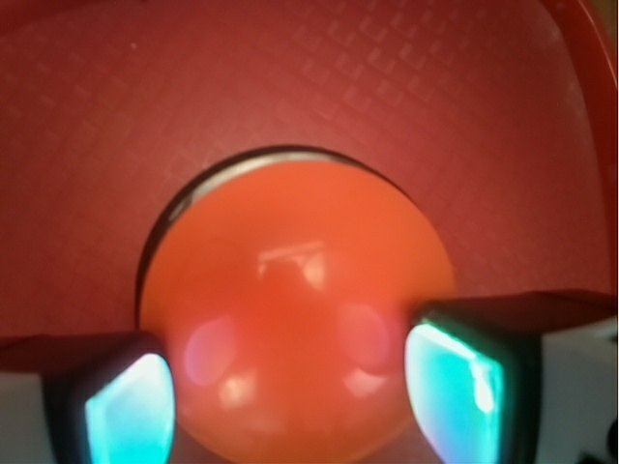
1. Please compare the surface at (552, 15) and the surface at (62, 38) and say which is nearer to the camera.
the surface at (62, 38)
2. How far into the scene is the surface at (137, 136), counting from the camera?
9.5 cm
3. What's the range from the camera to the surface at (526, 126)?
11.3 cm
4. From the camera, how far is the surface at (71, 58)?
9.1 cm
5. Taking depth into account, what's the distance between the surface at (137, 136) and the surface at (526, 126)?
13.6 cm
